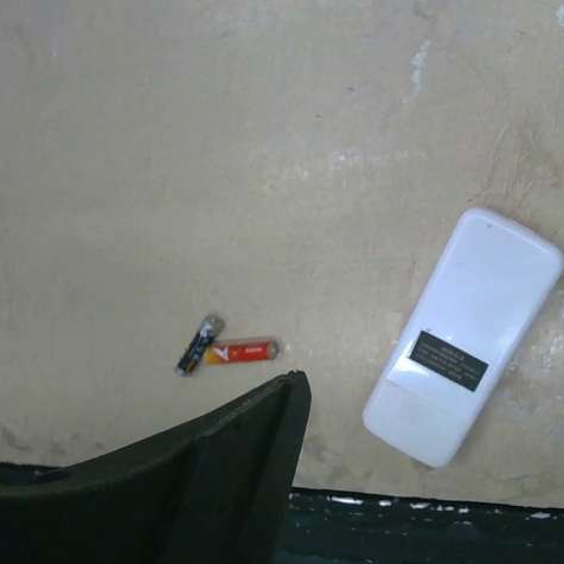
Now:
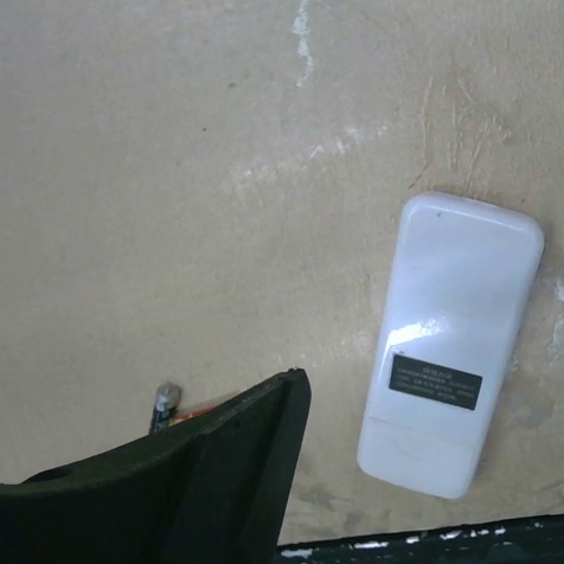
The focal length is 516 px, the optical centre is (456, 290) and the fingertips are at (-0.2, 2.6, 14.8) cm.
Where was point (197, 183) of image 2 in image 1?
[297, 156]
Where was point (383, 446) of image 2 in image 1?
[389, 406]
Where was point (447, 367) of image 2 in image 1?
[462, 351]
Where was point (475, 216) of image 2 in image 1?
[517, 234]
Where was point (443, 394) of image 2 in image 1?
[452, 372]
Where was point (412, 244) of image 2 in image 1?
[463, 243]
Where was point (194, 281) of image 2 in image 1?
[268, 234]
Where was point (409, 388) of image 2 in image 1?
[426, 361]
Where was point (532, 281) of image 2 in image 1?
[546, 297]
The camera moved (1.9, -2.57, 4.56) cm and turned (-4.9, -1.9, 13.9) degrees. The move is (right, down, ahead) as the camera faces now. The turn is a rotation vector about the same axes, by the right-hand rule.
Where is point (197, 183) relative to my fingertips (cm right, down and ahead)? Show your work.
Same point in image 1: (297, 156)
Lens distortion: small
With the camera's turn undone = (297, 156) rotated by (4.9, 1.9, -13.9) degrees = (279, 151)
Parallax in x = 279 - 197 = 82 px
Pixels from centre = 279 - 456 = -177 px
Depth = (focal length * move right - pixels from centre * move ahead) / parallax = (516 * 1.9 - (-177) * 4.56) / 82 = (980.4 - (-807.12)) / 82 = 1787.52 / 82 = 21.8 cm
Right of the camera = (x - centre x) * depth / focal length = (197 - 456) * 21.8 / 516 = -10.9 cm
Down from the camera = (y - centre y) * depth / focal length = (183 - 290) * 21.8 / 516 = -4.5 cm
From the fingertips = (right, down, depth) - fingertips = (-10.9, -4.5, 21.8) - (-0.2, 2.6, 14.8) = (-10.7, -7.1, 7.0) cm
Between the fingers? no
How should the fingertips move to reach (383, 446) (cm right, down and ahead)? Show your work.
Same point in image 1: (389, 406)
Lens distortion: small
With the camera's turn undone = (389, 406) rotated by (4.9, 1.9, -13.9) degrees = (431, 371)
Parallax in y = 371 - 446 = -75 px
Pixels from centre = 371 - 290 = 81 px
Depth = (focal length * move down - pixels from centre * move ahead) / parallax = (516 * (-2.57) - 81 * 4.56) / (-75) = (-1326.12 - 369.36) / (-75) = -1695.48 / (-75) = 22.6 cm
Right of the camera = (x - centre x) * depth / focal length = (383 - 456) * 22.6 / 516 = -3.2 cm
Down from the camera = (y - centre y) * depth / focal length = (446 - 290) * 22.6 / 516 = 6.8 cm
From the fingertips = (right, down, depth) - fingertips = (-3.2, 6.8, 22.6) - (-0.2, 2.6, 14.8) = (-3.0, 4.2, 7.8) cm
Between the fingers? no
